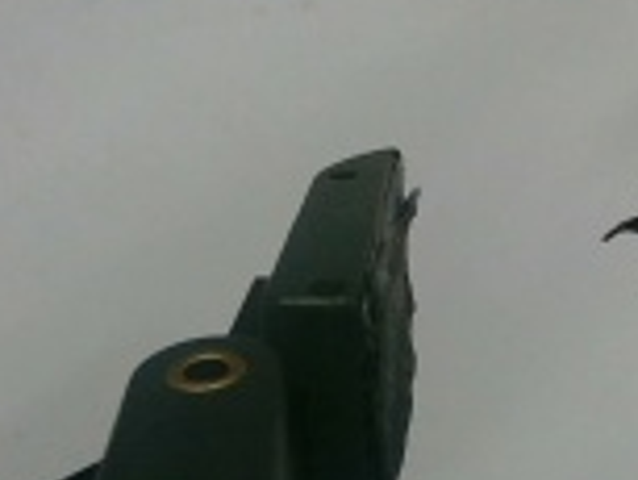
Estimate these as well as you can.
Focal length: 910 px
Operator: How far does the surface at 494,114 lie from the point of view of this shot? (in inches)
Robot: approximately 10.3 inches
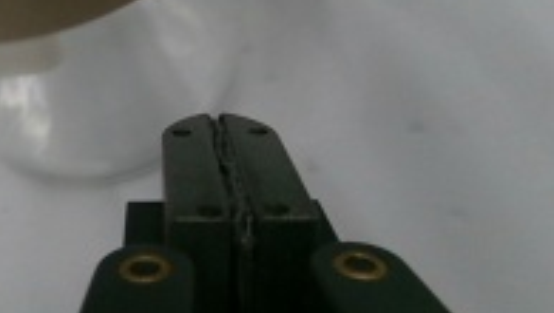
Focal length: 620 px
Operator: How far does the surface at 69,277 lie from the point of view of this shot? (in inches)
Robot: approximately 5.8 inches
